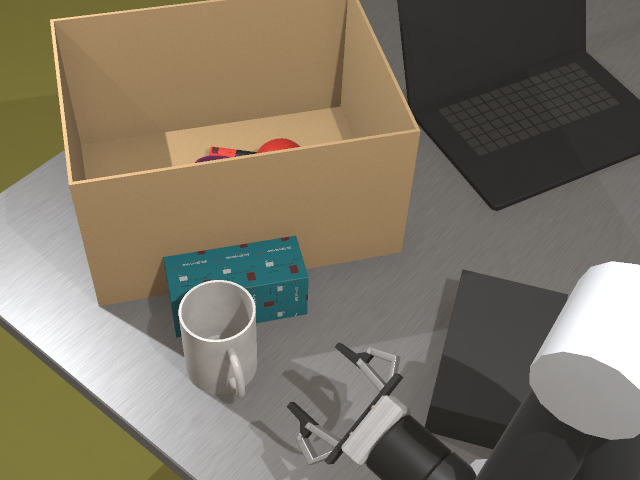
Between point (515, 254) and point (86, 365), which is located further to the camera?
point (515, 254)

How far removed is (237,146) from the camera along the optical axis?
4.464 feet

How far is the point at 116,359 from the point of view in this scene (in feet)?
3.674

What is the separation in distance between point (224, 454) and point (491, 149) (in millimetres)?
607

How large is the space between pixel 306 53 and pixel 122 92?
0.872 ft

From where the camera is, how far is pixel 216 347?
1018mm

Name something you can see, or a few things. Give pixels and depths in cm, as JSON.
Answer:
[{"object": "box", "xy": [248, 269], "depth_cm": 111.9}, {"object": "laptop", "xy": [514, 94], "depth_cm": 144.2}]

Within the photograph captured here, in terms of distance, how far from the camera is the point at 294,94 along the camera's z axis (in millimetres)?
1383

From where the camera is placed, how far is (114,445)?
6.300 ft

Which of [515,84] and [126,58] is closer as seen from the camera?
[126,58]

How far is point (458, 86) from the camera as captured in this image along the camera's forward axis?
143.3 cm

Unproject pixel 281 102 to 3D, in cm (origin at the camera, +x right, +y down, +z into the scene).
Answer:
(-5.8, -20.5, 138.9)

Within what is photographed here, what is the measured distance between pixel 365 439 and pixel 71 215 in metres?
0.573

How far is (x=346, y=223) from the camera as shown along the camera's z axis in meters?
1.170

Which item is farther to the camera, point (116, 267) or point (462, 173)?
point (462, 173)

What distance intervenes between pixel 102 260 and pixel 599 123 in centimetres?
77.1

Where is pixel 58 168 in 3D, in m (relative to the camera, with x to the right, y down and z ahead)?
(-0.372, -0.102, 1.324)

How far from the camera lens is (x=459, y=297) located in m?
1.124
